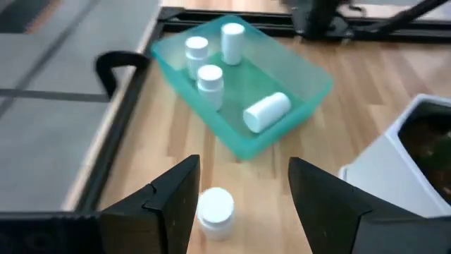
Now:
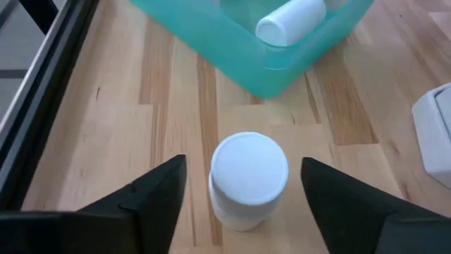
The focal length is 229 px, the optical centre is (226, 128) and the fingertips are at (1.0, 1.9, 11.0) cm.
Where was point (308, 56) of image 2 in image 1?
[274, 136]
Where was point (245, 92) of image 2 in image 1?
[232, 154]
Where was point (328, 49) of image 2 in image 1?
[291, 129]
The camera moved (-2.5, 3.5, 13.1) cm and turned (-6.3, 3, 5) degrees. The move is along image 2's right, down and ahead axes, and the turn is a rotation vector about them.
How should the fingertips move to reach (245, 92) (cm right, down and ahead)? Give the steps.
Match in image 1: (232, 154)
Lens distortion: small
Without the rotation = (232, 154) rotated by (6.3, -3, -5) degrees = (221, 129)
Shift in y = 129 − 92 = 37 px
Pixels from centre = 129 − 128 = 1 px
Depth = (focal length × move down − pixels from centre × move ahead) ÷ shift = (229 × 3.5 − 1 × 13.1) ÷ 37 = (801.5 − 13.1) ÷ 37 = 788.4 ÷ 37 = 21.3 cm
Right of the camera = (x − centre x) × depth ÷ focal length = (245 − 226) × 21.3 ÷ 229 = 1.8 cm
Down from the camera = (y − centre y) × depth ÷ focal length = (92 − 128) × 21.3 ÷ 229 = -3.3 cm
From the fingertips = (right, down, depth) − fingertips = (1.8, -3.3, 21.3) − (1.0, 1.9, 11.0) = (0.8, -5.2, 10.3) cm
Between the fingers? no
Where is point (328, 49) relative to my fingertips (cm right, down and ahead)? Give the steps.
Match in image 1: (291, 129)
Lens distortion: small
Without the rotation = (291, 129) rotated by (6.3, -3, -5) degrees = (277, 99)
Shift in x = 277 − 328 = -51 px
Pixels from centre = 277 − 226 = 51 px
Depth = (focal length × move right − pixels from centre × move ahead) ÷ shift = (229 × (-2.5) − 51 × 13.1) ÷ (-51) = (-572.5 − 668.1) ÷ (-51) = -1240.6 ÷ (-51) = 24.3 cm
Right of the camera = (x − centre x) × depth ÷ focal length = (328 − 226) × 24.3 ÷ 229 = 10.8 cm
Down from the camera = (y − centre y) × depth ÷ focal length = (49 − 128) × 24.3 ÷ 229 = -8.4 cm
From the fingertips = (right, down, depth) − fingertips = (10.8, -8.4, 24.3) − (1.0, 1.9, 11.0) = (9.8, -10.3, 13.3) cm
Between the fingers? no
